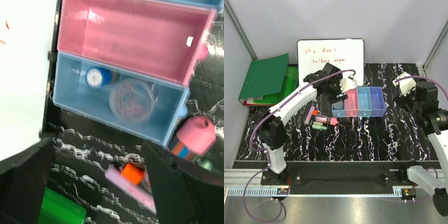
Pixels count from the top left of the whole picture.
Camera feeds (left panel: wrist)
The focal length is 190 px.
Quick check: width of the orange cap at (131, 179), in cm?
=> Approximately 3.4 centimetres
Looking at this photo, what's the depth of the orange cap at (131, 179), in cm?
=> Approximately 32.8 centimetres
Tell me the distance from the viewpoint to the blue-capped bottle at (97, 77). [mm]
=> Approximately 240 millimetres
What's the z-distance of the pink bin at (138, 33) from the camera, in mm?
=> Approximately 267 millimetres
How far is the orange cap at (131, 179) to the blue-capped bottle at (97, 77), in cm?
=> Approximately 19.1 centimetres
